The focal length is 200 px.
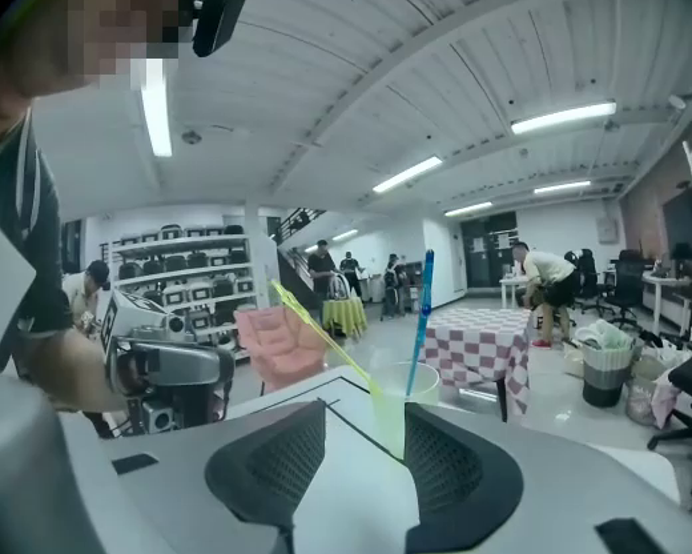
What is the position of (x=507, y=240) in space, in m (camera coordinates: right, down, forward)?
(4.481, -1.161, 4.642)

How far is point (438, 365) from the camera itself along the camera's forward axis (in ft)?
3.571

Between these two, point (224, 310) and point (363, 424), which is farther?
point (224, 310)

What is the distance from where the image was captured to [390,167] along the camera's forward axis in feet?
10.759

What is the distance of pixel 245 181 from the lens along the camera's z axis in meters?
3.208

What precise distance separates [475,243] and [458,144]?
3651 millimetres

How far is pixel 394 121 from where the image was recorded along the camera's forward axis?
7.142ft

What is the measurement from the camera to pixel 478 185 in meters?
3.886

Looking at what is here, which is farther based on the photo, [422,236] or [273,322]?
[422,236]

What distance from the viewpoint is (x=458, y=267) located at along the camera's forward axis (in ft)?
17.798

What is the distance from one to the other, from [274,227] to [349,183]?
375.4 centimetres

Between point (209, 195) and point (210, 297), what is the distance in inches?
68.63

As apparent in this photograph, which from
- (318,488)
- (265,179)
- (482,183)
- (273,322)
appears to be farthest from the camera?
(482,183)

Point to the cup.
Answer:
(393,396)

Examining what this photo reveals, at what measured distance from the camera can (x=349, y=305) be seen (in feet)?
10.195

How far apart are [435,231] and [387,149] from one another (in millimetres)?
2781

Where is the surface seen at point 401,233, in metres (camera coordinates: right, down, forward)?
(1.364, -1.107, 4.925)

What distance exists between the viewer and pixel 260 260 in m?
3.346
